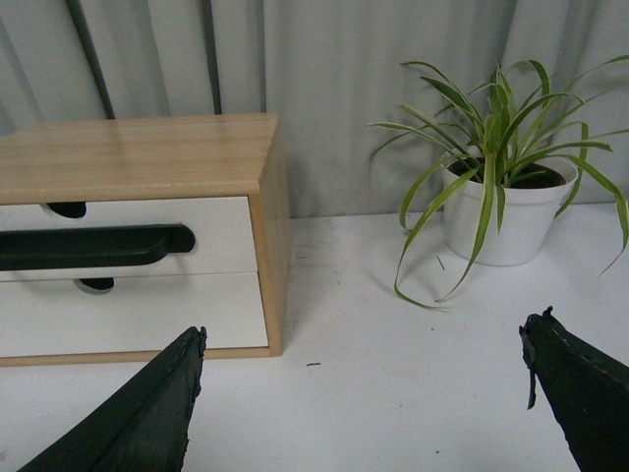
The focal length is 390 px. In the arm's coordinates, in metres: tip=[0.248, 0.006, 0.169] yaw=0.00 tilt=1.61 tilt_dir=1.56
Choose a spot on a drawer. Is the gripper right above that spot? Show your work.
Drawer: at (221, 231)
Spot straight below the gripper: below the image
Error right in the image ≈ -0.094 m
Error up in the image ≈ 0.235 m
Image right, in the arm's axes = (cos(yaw), sin(yaw)) = (cos(0.00), sin(0.00)) = (1.000, 0.000)
Image up, in the arm's axes = (-sin(yaw), cos(yaw)) = (0.000, 1.000)
Move = error right × image right + error up × image up = -0.094 × (1.000, 0.000) + 0.235 × (0.000, 1.000) = (-0.094, 0.235) m
Target = tip + move = (0.248, 0.006) + (-0.094, 0.235) = (0.154, 0.241) m
Distance to move = √((-0.094)² + 0.235²) = 0.253 m
Lined up (within 0.02 m)? 0.253 ≥ 0.02, so no
